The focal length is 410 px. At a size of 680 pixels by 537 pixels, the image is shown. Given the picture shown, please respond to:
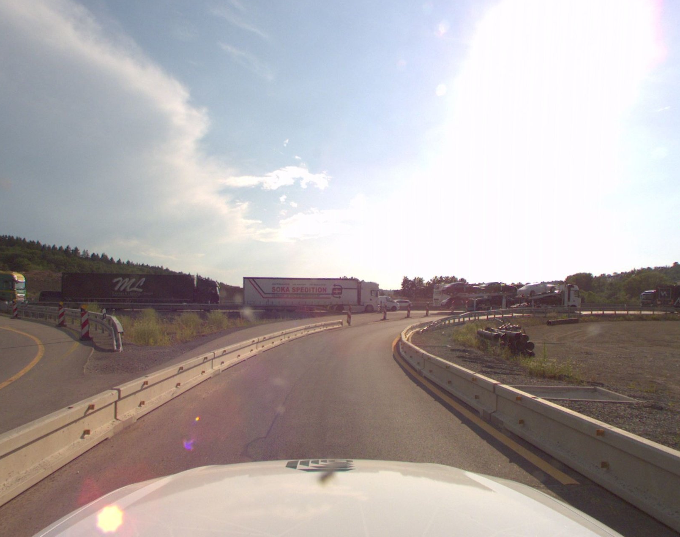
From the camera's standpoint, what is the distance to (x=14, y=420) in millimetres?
5112

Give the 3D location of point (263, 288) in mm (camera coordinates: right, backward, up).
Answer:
(-9021, -47095, -2304)

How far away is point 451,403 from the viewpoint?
6437mm

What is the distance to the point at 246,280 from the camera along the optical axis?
4655cm

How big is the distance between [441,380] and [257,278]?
4070 cm

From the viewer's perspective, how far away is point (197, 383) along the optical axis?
7527 mm

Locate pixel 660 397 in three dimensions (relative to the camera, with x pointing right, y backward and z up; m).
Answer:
(5.82, -7.71, -2.34)

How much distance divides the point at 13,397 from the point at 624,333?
40247 millimetres

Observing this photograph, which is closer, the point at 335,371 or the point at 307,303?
the point at 335,371

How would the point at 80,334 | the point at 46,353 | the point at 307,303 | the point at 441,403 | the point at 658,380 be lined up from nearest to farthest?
the point at 441,403 → the point at 658,380 → the point at 46,353 → the point at 80,334 → the point at 307,303

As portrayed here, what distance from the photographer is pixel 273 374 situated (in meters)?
8.93

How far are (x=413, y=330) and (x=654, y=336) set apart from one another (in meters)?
20.4

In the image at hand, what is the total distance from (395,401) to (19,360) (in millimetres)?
11190

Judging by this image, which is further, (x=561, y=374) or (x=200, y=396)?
(x=561, y=374)

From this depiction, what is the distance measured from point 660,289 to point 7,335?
78.0 m

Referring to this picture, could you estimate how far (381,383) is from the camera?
8133mm

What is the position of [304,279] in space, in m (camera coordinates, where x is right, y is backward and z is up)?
(-4.42, -48.29, -1.33)

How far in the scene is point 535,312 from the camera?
54941 mm

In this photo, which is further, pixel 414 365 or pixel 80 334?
pixel 80 334

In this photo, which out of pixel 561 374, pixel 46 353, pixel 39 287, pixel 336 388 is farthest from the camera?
pixel 39 287

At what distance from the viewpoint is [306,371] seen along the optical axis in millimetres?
9549

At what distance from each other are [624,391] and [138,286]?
44892 millimetres

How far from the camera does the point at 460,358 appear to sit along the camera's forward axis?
12528 mm
